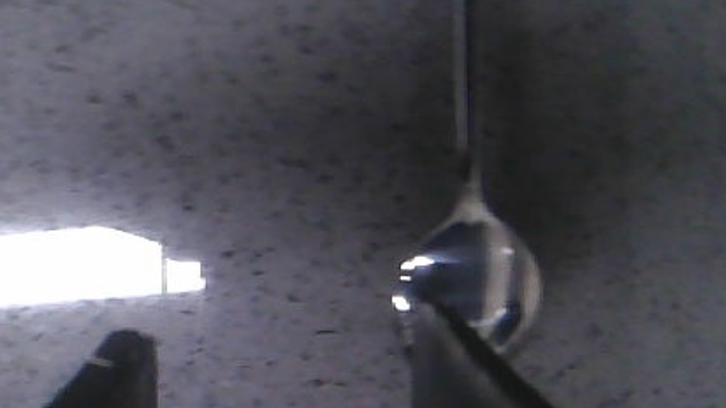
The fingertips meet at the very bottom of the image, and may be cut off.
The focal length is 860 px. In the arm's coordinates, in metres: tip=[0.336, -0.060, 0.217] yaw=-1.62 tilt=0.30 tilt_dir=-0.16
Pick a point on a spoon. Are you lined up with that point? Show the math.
Spoon: at (475, 269)
Going straight down, the gripper lands at: (276, 256)
Error right in the image ≈ 0.050 m
Error up in the image ≈ -0.006 m
Image right, in the arm's axes = (cos(yaw), sin(yaw)) = (cos(-1.62), sin(-1.62)) = (-0.049, -0.999)
Image up, in the arm's axes = (-sin(yaw), cos(yaw)) = (0.999, -0.049)
Move = error right × image right + error up × image up = 0.050 × (-0.049, -0.999) + (-0.006) × (0.999, -0.049) = (-0.008, -0.050) m
New position = tip + move = (0.336, -0.060) + (-0.008, -0.050) = (0.328, -0.110) m
Length of the move = √((-0.008)² + (-0.050)²) = 0.051 m
Lined up (within 0.02 m)? 0.051 ≥ 0.02, so no
